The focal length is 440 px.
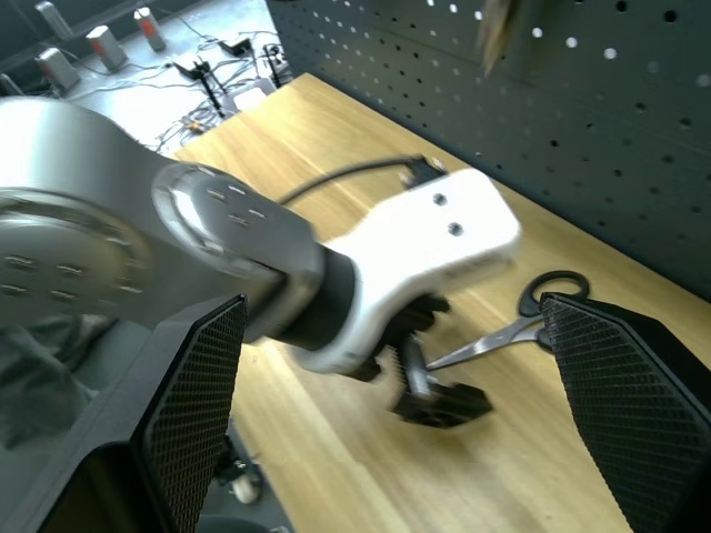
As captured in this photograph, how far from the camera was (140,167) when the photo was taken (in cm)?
14.2

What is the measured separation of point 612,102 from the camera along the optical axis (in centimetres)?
24.7

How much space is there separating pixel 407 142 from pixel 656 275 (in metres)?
0.245

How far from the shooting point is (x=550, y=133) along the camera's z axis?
0.299 meters

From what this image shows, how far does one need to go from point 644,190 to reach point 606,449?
0.242 m

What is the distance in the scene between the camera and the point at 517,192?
0.367 meters

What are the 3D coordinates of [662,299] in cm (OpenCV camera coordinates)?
(20.8, 2.2, 28.7)

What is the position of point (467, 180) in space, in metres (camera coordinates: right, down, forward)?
(0.053, -0.039, 0.197)

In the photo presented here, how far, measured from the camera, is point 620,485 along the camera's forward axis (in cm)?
7.7

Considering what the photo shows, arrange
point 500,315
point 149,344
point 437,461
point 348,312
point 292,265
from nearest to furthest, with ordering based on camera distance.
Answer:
point 149,344 → point 292,265 → point 348,312 → point 437,461 → point 500,315

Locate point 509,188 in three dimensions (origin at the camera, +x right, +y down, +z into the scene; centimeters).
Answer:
(13.6, -6.7, 37.2)

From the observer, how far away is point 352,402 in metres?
0.294

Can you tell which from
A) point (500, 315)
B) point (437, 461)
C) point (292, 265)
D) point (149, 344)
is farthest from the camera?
point (500, 315)

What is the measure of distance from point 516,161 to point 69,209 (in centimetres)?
31.5

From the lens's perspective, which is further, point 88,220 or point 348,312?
point 348,312

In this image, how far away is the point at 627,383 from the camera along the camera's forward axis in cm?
7.4

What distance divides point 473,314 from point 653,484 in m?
0.248

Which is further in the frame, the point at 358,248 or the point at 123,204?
the point at 358,248

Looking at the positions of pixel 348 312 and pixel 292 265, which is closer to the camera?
pixel 292 265

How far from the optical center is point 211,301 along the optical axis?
3.73 inches

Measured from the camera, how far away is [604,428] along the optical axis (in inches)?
3.18

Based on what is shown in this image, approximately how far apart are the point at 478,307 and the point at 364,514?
6.12 inches

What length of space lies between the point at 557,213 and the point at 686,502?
0.312 meters
